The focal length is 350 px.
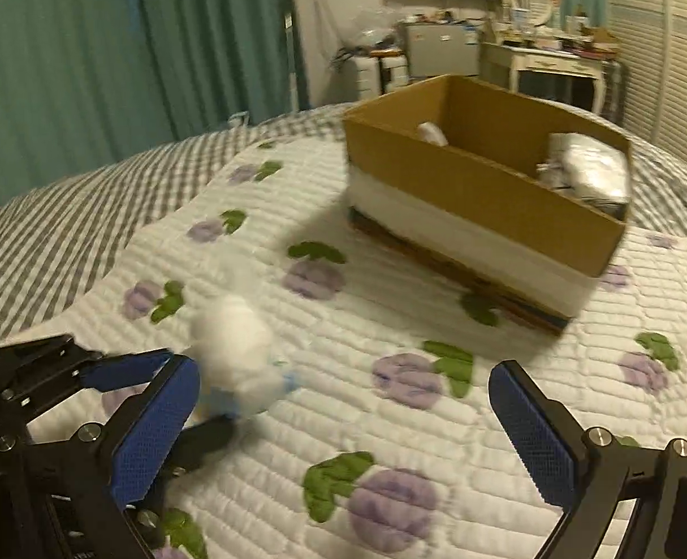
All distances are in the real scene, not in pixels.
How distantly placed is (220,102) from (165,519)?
2.220 meters

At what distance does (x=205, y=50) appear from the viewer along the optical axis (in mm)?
1649

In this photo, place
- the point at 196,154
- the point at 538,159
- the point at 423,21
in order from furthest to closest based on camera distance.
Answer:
the point at 423,21 > the point at 196,154 > the point at 538,159

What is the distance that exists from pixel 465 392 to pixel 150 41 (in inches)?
90.68

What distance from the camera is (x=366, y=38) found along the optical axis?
4.740 feet

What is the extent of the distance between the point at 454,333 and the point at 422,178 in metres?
0.110

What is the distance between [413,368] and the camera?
0.218 metres

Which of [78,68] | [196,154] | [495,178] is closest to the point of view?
[495,178]

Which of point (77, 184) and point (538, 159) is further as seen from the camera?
point (77, 184)

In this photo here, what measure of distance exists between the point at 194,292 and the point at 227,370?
16.9 centimetres

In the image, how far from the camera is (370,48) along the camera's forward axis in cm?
146.9

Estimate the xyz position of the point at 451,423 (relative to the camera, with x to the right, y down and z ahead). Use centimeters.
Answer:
(6.2, 8.4, 18.4)

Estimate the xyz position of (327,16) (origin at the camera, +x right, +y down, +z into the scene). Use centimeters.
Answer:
(-9.7, -150.4, 159.0)

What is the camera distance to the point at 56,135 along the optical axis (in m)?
0.863

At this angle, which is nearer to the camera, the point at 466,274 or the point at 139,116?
the point at 466,274

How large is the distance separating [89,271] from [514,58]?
2.045 m

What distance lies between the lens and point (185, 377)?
0.099m

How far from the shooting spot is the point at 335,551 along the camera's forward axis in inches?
5.38

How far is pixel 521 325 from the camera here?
23.6 centimetres

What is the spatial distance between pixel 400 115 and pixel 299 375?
24.6 cm

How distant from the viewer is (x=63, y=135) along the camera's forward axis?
903 millimetres

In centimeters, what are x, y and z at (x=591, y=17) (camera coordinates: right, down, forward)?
(179.8, -184.4, 146.9)

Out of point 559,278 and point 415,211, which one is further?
point 415,211
